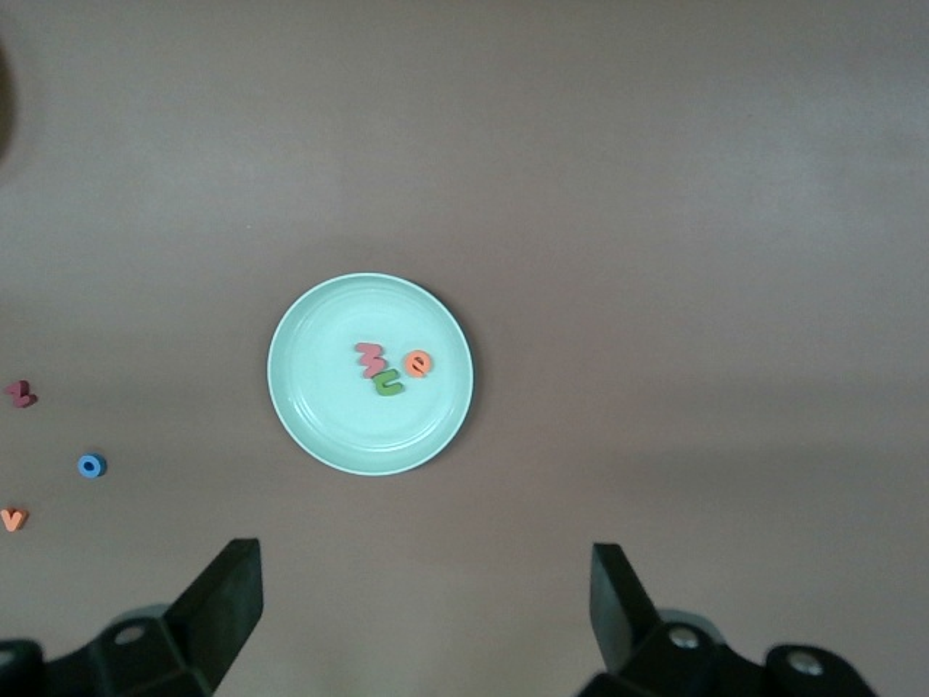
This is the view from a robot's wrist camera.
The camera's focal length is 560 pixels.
### State the lateral offset of the blue plate near (359,429) with respect to the gripper tips. Roughly is fine. Tell me briefly.
10 cm left, roughly.

### What's the depth of the blue plate near (359,429) in this frame? Roughly is fine. Tell me briefly.
That's 57 cm.

